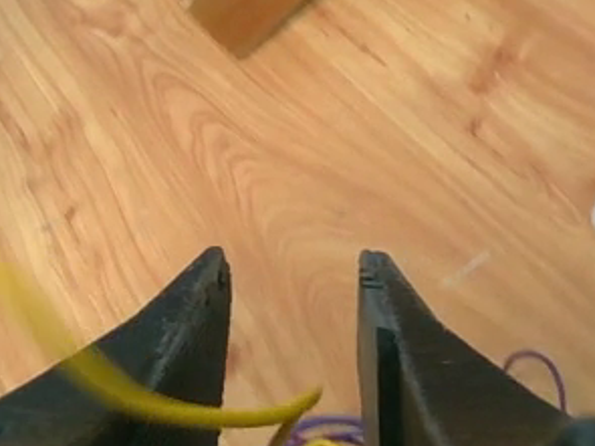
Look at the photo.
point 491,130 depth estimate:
36.0 centimetres.
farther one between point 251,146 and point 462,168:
Point 251,146.
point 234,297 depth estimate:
37.7 centimetres.
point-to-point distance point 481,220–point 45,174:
24.2 centimetres.
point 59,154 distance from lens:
46.9 centimetres.
